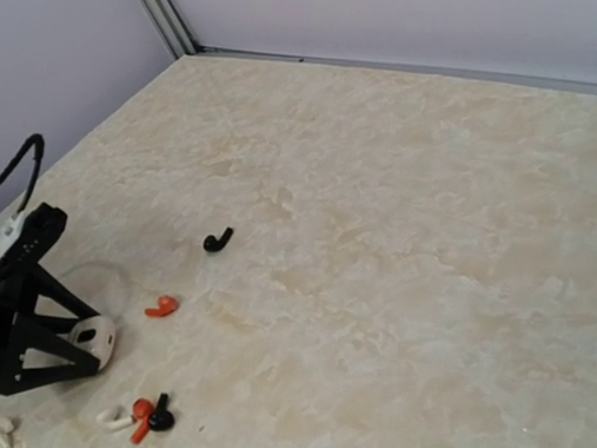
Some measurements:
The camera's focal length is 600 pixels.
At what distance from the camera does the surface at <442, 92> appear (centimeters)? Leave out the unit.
56.9
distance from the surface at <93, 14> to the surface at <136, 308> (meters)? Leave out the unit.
0.561
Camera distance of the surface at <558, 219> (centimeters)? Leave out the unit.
40.1
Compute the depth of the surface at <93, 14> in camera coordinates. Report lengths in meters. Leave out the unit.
0.876
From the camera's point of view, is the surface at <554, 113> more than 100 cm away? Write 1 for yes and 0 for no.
0
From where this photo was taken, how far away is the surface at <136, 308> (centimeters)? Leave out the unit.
52.0
